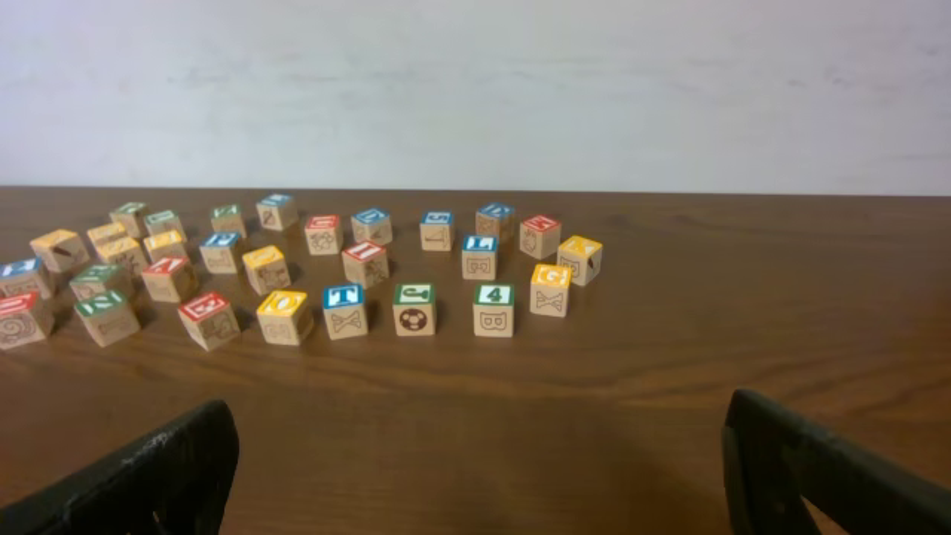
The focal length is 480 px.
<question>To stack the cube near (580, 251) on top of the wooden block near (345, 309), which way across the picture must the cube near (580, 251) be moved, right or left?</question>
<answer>left</answer>
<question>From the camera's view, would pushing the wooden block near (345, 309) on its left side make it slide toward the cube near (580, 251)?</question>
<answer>yes</answer>
